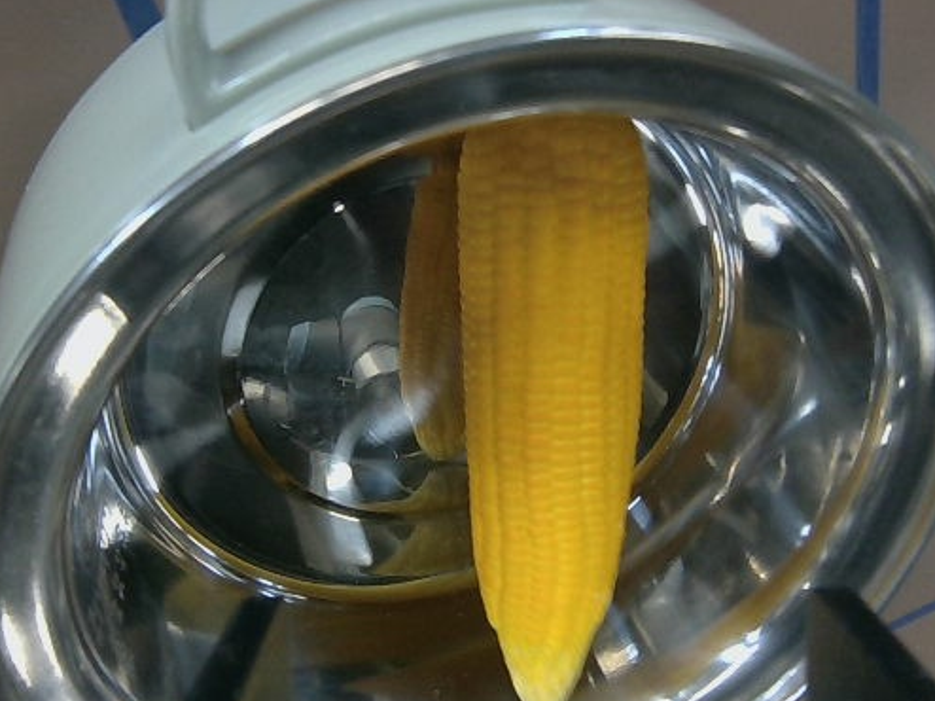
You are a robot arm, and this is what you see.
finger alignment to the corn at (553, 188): 0.5 cm to the right and 7.8 cm up
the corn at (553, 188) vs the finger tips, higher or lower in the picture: higher
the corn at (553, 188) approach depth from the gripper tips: 3.7 cm
